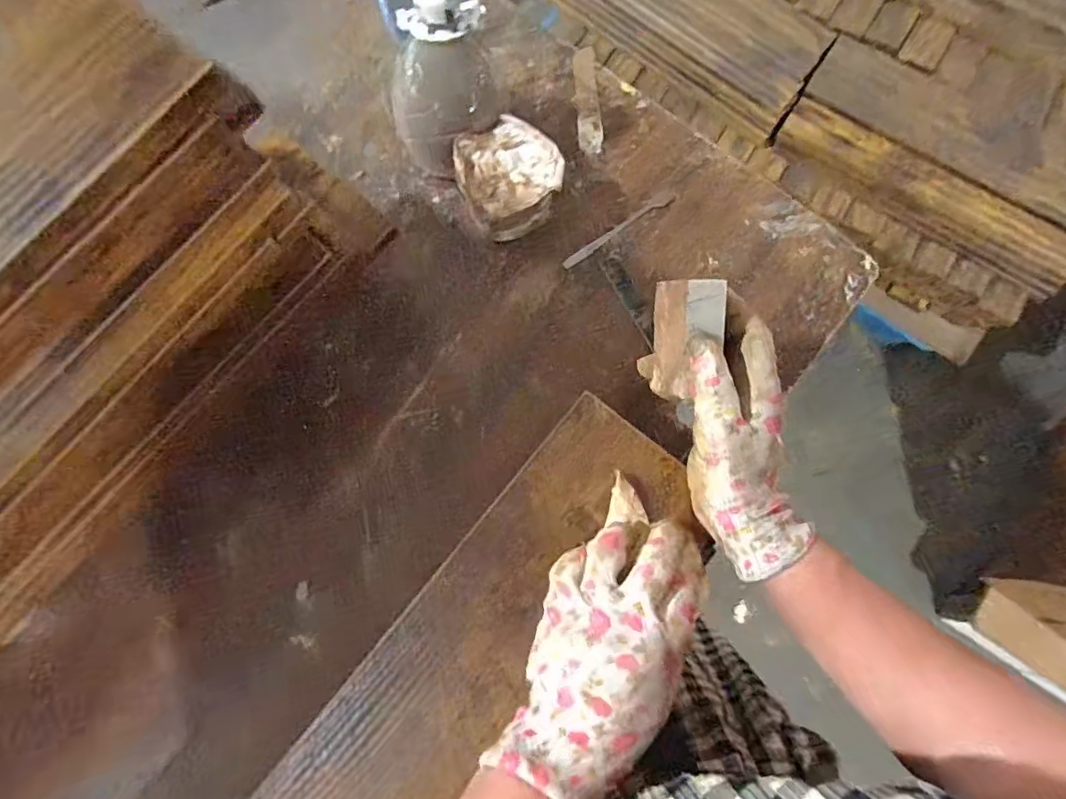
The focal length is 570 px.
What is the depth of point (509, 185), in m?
0.431
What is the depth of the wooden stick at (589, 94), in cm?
51.4
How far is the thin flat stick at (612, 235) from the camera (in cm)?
48.3
